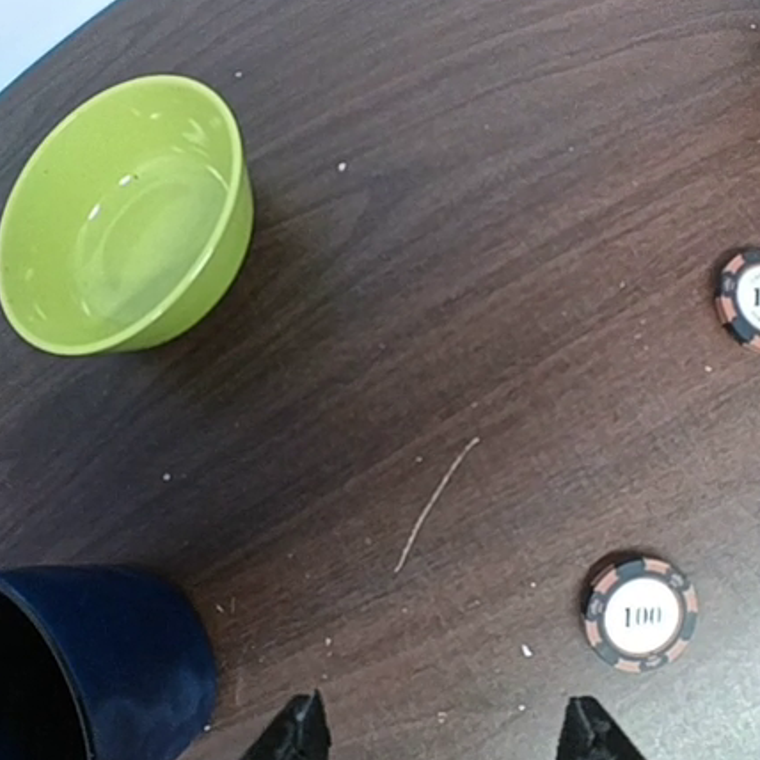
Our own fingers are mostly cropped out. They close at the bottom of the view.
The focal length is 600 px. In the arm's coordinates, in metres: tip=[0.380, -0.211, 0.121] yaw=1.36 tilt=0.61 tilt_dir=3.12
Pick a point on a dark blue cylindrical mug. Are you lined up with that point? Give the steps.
Dark blue cylindrical mug: at (32, 723)
Spot straight below the gripper: (483, 623)
Gap right in the picture ≈ -0.171 m
Gap up in the picture ≈ -0.052 m
Picture right, in the arm's axes = (cos(yaw), sin(yaw)) = (cos(1.36), sin(1.36)) = (0.209, 0.978)
Picture up, in the arm's axes = (-sin(yaw), cos(yaw)) = (-0.978, 0.209)
Move = gap right × picture right + gap up × picture up = -0.171 × (0.209, 0.978) + (-0.052) × (-0.978, 0.209) = (0.015, -0.178) m
New position = tip + move = (0.380, -0.211) + (0.015, -0.178) = (0.395, -0.389) m
Distance to move = √(0.015² + (-0.178)²) = 0.179 m
Lined up (within 0.02 m)? 0.179 ≥ 0.02, so no
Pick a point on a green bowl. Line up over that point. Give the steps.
Green bowl: at (126, 217)
Spot straight below the gripper: (483, 623)
Gap right in the picture ≈ -0.150 m
Gap up in the picture ≈ 0.160 m
Picture right, in the arm's axes = (cos(yaw), sin(yaw)) = (cos(1.36), sin(1.36)) = (0.209, 0.978)
Picture up, in the arm's axes = (-sin(yaw), cos(yaw)) = (-0.978, 0.209)
Move = gap right × picture right + gap up × picture up = -0.150 × (0.209, 0.978) + 0.160 × (-0.978, 0.209) = (-0.188, -0.113) m
New position = tip + move = (0.380, -0.211) + (-0.188, -0.113) = (0.192, -0.324) m
Distance to move = √((-0.188)² + (-0.113)²) = 0.219 m
Lined up to begin with (within 0.02 m)? 0.219 ≥ 0.02, so no
